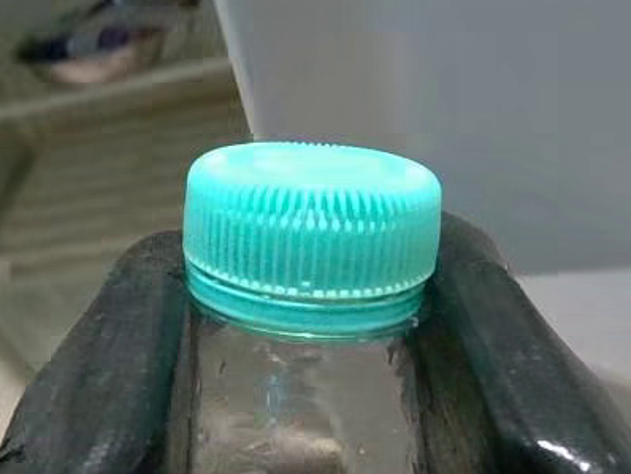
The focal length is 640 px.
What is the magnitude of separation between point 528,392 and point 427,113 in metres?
0.231

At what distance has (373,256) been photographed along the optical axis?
0.067 metres

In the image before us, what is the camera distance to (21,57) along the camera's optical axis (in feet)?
1.570

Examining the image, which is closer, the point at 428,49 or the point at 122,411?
the point at 122,411

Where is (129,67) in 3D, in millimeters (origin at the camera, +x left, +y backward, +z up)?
(144, -475, 131)

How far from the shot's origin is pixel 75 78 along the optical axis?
19.00 inches

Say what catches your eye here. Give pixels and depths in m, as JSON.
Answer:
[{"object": "teal cap", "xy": [311, 232], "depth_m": 0.066}]

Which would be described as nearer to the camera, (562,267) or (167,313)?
(167,313)

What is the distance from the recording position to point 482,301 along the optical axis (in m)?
0.070

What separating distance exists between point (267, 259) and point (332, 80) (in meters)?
0.191

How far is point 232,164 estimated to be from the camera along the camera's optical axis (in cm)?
7.2

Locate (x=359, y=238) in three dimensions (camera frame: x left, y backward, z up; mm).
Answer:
(-4, -66, 0)

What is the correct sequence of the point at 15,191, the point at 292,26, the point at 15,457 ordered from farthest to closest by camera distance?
the point at 15,191 → the point at 292,26 → the point at 15,457

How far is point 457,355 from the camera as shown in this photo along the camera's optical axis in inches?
2.68

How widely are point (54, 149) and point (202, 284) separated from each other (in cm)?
71.8

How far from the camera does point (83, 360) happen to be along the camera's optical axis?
62mm

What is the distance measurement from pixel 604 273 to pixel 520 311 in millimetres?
228

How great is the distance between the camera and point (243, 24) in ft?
0.701
